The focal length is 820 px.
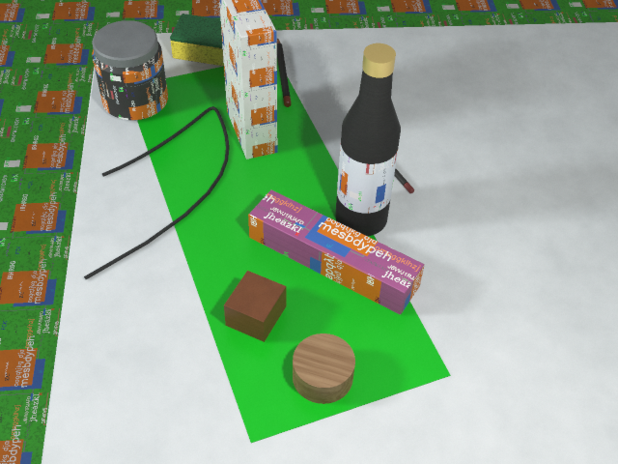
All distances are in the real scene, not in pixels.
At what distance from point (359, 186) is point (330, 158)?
0.488 feet

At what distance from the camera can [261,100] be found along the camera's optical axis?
3.040 ft

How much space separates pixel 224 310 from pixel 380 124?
0.240 metres

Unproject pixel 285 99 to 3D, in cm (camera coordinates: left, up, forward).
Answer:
(3.0, 17.0, 105.0)

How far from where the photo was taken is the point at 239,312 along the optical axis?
2.641 feet

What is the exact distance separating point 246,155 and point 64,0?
5.154 ft

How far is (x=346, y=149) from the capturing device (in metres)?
0.832

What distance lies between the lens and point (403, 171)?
38.80 inches

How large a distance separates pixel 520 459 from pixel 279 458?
22.2cm

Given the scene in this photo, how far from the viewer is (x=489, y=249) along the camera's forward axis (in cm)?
91.1

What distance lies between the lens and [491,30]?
3.845ft

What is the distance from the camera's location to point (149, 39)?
0.978 meters

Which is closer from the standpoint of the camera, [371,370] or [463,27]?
[371,370]

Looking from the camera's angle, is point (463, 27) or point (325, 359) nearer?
point (325, 359)

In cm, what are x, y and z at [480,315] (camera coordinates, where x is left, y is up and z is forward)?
(-17.9, -8.7, 85.3)

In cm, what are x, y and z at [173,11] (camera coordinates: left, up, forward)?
(37.9, 61.7, 230.1)

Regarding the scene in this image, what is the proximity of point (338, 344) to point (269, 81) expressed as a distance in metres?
0.309

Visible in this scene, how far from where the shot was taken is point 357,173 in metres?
0.843

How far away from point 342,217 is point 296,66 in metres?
0.292

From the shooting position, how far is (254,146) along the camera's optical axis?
97.8cm
